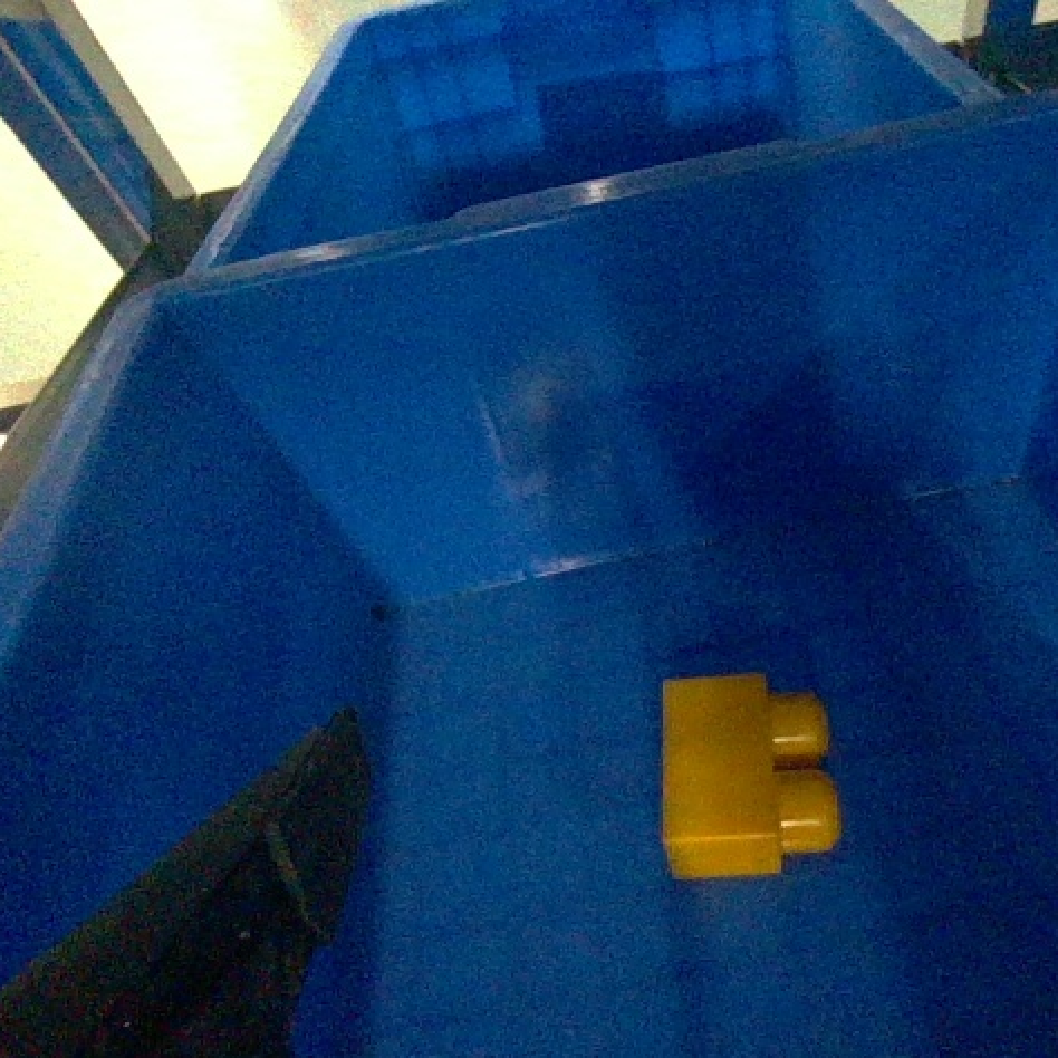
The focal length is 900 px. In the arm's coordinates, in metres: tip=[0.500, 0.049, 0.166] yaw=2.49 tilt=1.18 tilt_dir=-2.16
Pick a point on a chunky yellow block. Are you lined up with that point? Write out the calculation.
Chunky yellow block: at (746, 793)
Going straight down, the gripper lands at: (805, 1050)
Gap right in the image ≈ -0.010 m
Gap up in the image ≈ 0.074 m
Image right, in the arm's axes = (cos(yaw), sin(yaw)) = (cos(2.49), sin(2.49)) = (-0.795, 0.606)
Image up, in the arm's axes = (-sin(yaw), cos(yaw)) = (-0.606, -0.795)
Move = gap right × image right + gap up × image up = -0.010 × (-0.795, 0.606) + 0.074 × (-0.606, -0.795) = (-0.037, -0.065) m
New position = tip + move = (0.500, 0.049) + (-0.037, -0.065) = (0.463, -0.016) m
Length of the move = √((-0.037)² + (-0.065)²) = 0.075 m
Lined up (within 0.02 m)? 0.075 ≥ 0.02, so no
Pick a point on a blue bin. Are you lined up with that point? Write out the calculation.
Blue bin: at (938, 422)
Going straight down, the gripper lands at: (805, 1050)
Gap right in the image ≈ 0.086 m
Gap up in the image ≈ 0.233 m
Image right, in the arm's axes = (cos(yaw), sin(yaw)) = (cos(2.49), sin(2.49)) = (-0.795, 0.606)
Image up, in the arm's axes = (-sin(yaw), cos(yaw)) = (-0.606, -0.795)
Move = gap right × image right + gap up × image up = 0.086 × (-0.795, 0.606) + 0.233 × (-0.606, -0.795) = (-0.210, -0.133) m
New position = tip + move = (0.500, 0.049) + (-0.210, -0.133) = (0.290, -0.084) m
Length of the move = √((-0.210)² + (-0.133)²) = 0.249 m
Lined up (within 0.02 m)? 0.249 ≥ 0.02, so no
